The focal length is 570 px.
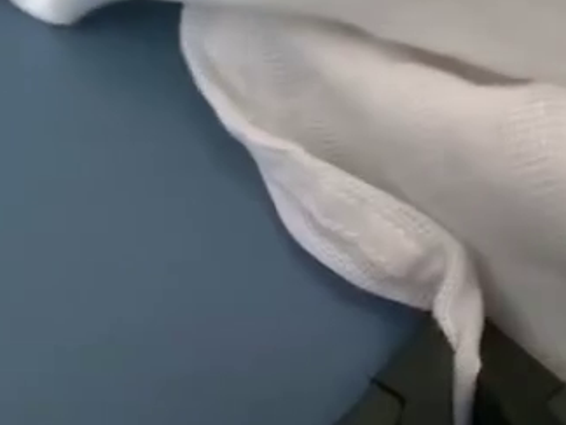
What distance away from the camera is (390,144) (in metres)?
0.112

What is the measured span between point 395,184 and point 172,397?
0.061 metres

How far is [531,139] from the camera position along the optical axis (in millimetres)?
95

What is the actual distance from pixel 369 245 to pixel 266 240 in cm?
2.5

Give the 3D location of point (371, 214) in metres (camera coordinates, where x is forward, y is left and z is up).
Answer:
(0.114, -0.018, 0.000)

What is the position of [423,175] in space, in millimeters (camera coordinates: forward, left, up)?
(109, -28, 7)

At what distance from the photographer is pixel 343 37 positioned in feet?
0.396

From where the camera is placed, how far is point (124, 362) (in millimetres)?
117

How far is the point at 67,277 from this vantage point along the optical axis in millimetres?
125

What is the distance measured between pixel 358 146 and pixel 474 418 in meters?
0.060

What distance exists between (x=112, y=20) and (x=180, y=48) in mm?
19

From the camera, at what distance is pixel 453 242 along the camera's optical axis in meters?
0.106

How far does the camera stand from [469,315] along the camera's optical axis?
3.75 inches

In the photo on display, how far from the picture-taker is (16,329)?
122 millimetres

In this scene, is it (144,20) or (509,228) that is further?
(144,20)

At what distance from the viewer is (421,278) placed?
0.108 meters

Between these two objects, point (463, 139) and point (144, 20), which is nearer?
point (463, 139)

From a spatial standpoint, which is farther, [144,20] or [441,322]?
[144,20]

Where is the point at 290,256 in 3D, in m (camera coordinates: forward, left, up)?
(0.125, -0.002, -0.010)

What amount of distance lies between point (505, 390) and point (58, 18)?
0.134m

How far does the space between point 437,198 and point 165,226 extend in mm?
59
